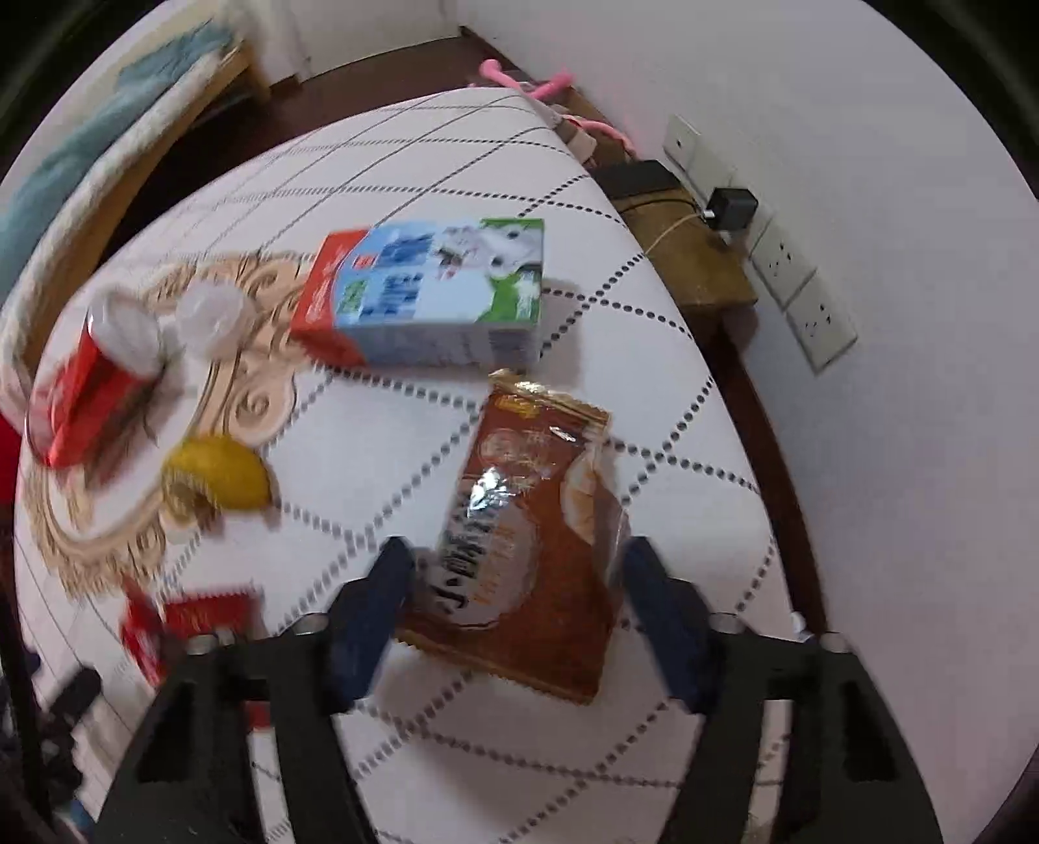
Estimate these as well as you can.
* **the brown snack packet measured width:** 0.042 metres
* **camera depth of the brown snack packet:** 0.090 metres
